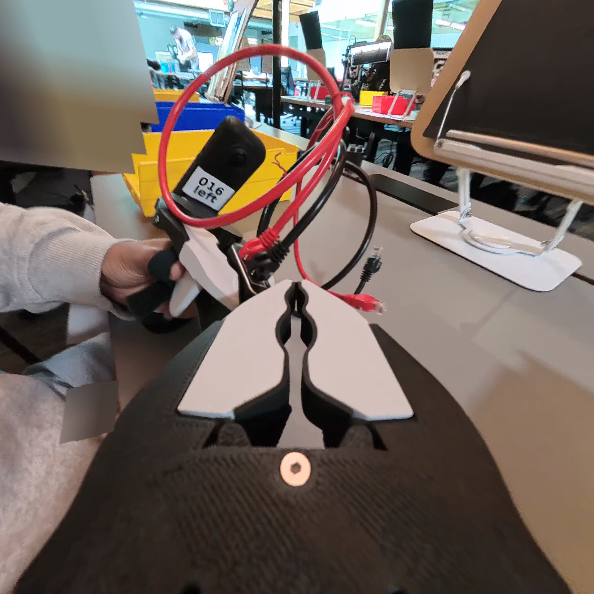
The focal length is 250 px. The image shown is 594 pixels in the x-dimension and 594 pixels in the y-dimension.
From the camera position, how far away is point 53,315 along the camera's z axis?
3.897ft

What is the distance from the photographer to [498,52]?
12.57 inches

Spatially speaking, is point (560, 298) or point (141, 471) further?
point (560, 298)

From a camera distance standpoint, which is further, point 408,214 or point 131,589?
point 408,214

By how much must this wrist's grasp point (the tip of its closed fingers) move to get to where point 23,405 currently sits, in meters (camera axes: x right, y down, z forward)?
(-0.241, 0.103, 0.075)

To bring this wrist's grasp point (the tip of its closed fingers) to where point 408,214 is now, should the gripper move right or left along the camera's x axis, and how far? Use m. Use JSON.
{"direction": "right", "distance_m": 0.231}

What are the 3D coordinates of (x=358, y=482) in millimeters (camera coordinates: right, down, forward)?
(12, 36, 49)

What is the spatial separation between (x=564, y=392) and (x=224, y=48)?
1.506 meters

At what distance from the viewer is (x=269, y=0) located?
4502 millimetres

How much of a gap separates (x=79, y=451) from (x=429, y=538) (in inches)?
10.96

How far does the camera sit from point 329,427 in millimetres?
73

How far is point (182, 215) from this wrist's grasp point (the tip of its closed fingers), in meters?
0.097

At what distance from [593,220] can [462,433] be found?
3.697 m

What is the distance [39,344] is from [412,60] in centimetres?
258.5

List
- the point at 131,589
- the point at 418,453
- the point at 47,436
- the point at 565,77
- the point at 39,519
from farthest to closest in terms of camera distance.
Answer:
the point at 565,77
the point at 47,436
the point at 39,519
the point at 418,453
the point at 131,589

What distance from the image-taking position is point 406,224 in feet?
1.582

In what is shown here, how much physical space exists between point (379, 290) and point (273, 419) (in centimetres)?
28.3

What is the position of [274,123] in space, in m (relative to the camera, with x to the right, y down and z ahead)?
(-0.143, -1.092, 1.570)

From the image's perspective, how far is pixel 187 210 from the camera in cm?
20.3

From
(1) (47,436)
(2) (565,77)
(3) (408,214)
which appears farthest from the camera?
(3) (408,214)

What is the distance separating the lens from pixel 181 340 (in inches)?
10.09

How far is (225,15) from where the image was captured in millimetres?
4699

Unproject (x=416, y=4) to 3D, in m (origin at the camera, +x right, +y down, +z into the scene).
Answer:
(0.666, -1.634, 1.392)

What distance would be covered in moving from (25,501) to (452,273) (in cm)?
48.6

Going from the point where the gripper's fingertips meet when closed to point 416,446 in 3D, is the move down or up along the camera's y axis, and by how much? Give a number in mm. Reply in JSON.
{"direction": "down", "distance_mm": 42}

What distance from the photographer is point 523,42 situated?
30.2 centimetres

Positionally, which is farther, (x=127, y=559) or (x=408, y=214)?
(x=408, y=214)
